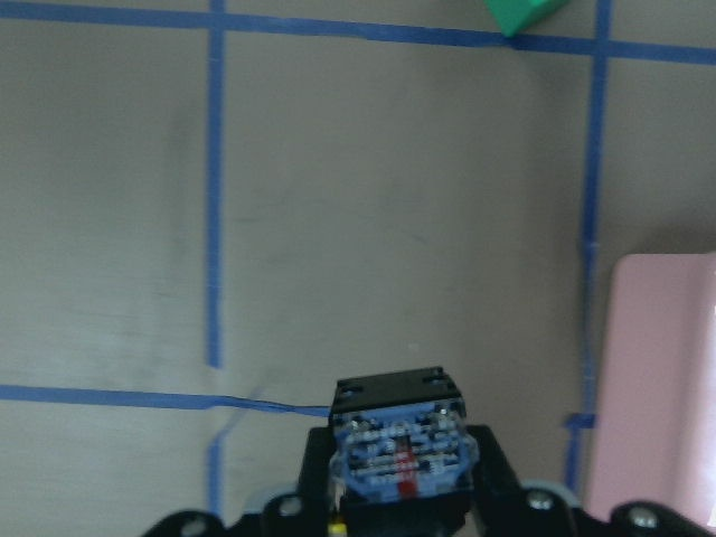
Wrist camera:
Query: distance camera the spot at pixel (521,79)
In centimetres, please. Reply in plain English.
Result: Depth: 32 cm.
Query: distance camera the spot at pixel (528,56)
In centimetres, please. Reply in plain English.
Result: Depth: 32 cm.
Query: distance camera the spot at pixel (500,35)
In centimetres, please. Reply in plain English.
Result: Depth: 32 cm.
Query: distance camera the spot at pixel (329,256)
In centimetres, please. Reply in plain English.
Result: Depth: 33 cm.
